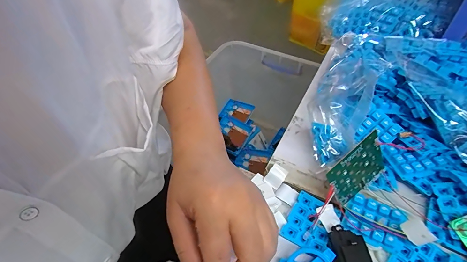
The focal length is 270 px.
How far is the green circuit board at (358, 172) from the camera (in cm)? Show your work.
Endpoints: (327, 180), (377, 135)
Real size ~ 7.3 cm
Size in the image = sqrt((377 - 327)**2 + (180 - 135)**2) = 67 px
Depth = focal length * real size / size in the image = 270 * 7.3 / 67 = 29.4 cm
